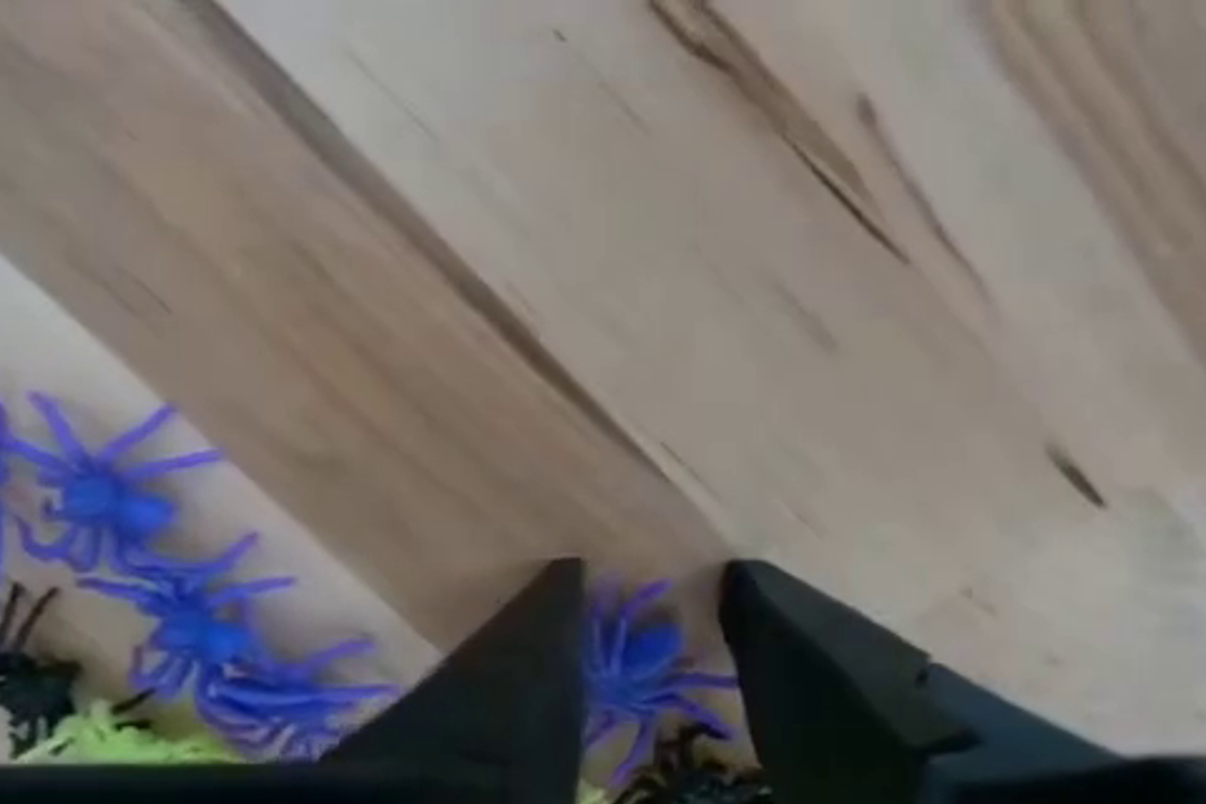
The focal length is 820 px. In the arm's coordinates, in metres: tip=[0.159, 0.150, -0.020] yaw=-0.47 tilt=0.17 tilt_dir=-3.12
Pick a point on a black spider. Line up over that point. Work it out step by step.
Black spider: at (684, 800)
Going straight down, the gripper lands at: (675, 589)
Offset right in the image ≈ 0.003 m
Offset up in the image ≈ -0.032 m
Image right, in the arm's axes = (cos(yaw), sin(yaw)) = (cos(-0.47), sin(-0.47)) = (0.892, -0.453)
Image up, in the arm's axes = (-sin(yaw), cos(yaw)) = (0.453, 0.892)
Move = offset right × image right + offset up × image up = 0.003 × (0.892, -0.453) + (-0.032) × (0.453, 0.892) = (-0.012, -0.030) m
Target = tip + move = (0.159, 0.150) + (-0.012, -0.030) = (0.147, 0.120) m
Length of the move = √((-0.012)² + (-0.030)²) = 0.032 m
Lined up before moving (within 0.02 m)? 0.032 ≥ 0.02, so no
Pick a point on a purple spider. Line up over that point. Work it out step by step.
Purple spider: at (639, 662)
Going straight down, the gripper lands at: (675, 589)
Offset right in the image ≈ -0.004 m
Offset up in the image ≈ -0.009 m
Image right, in the arm's axes = (cos(yaw), sin(yaw)) = (cos(-0.47), sin(-0.47)) = (0.892, -0.453)
Image up, in the arm's axes = (-sin(yaw), cos(yaw)) = (0.453, 0.892)
Move = offset right × image right + offset up × image up = -0.004 × (0.892, -0.453) + (-0.009) × (0.453, 0.892) = (-0.008, -0.006) m
Target = tip + move = (0.159, 0.150) + (-0.008, -0.006) = (0.151, 0.144) m
Length of the move = √((-0.008)² + (-0.006)²) = 0.010 m
Lined up before moving (within 0.02 m)? 0.010 < 0.02, so yes
